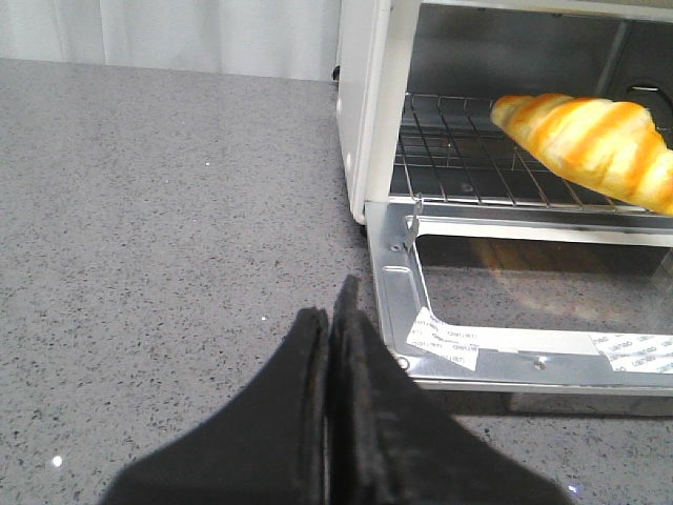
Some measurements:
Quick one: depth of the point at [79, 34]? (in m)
0.683
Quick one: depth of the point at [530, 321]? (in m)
0.354
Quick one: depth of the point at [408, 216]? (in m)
0.377
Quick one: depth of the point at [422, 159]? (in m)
0.481
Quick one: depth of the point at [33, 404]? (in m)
0.270
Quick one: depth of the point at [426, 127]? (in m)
0.522
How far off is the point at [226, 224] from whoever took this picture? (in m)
0.419
